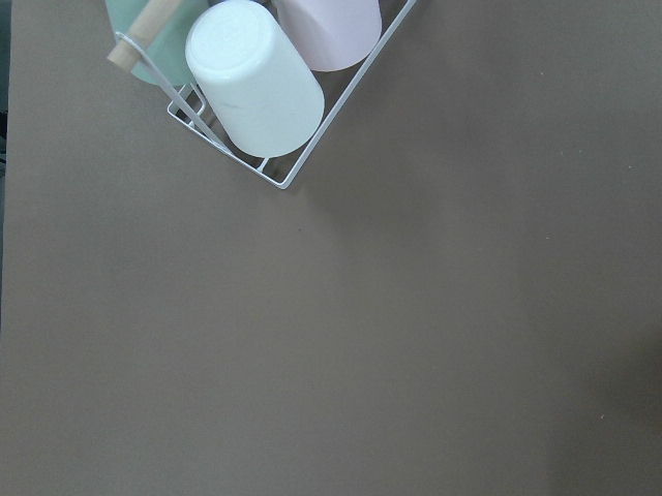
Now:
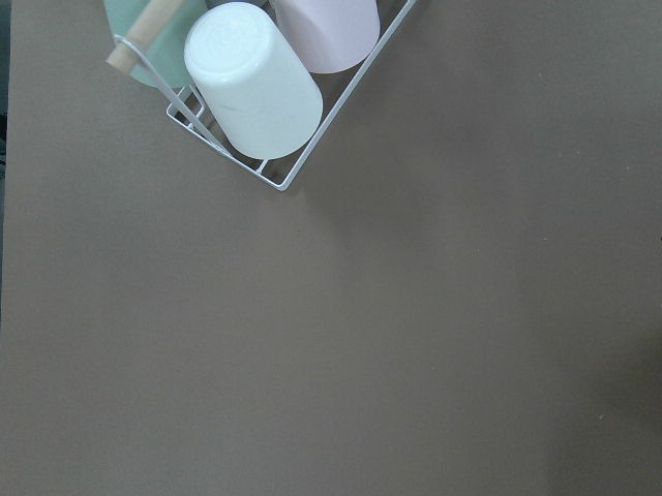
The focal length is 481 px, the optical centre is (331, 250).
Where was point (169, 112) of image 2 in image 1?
[169, 109]
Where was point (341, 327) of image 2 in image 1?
[342, 325]
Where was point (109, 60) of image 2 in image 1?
[110, 57]
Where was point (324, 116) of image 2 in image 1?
[325, 114]
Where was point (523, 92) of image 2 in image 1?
[525, 91]
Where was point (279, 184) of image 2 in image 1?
[280, 182]
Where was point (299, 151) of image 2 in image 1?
[300, 149]
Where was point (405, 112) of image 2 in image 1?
[407, 110]
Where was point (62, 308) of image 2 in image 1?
[62, 306]
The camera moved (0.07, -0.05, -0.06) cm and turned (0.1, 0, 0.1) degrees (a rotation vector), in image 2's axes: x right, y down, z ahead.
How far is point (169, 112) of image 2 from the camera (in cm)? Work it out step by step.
In image 1: (169, 109)
Lens distortion: small
With the camera's turn undone = (169, 109) rotated by (-0.1, 0, -0.1) degrees = (169, 110)
Shift in y = 110 − 112 = -2 px, too small to triangulate
Depth by eye ≈ 44.4 cm
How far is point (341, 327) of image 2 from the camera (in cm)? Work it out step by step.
In image 1: (342, 325)
Lens distortion: small
With the camera's turn undone = (342, 325) rotated by (-0.1, 0, -0.1) degrees = (342, 326)
Shift in x = 342 − 341 = 1 px, too small to triangulate
Depth by eye ≈ 40.6 cm
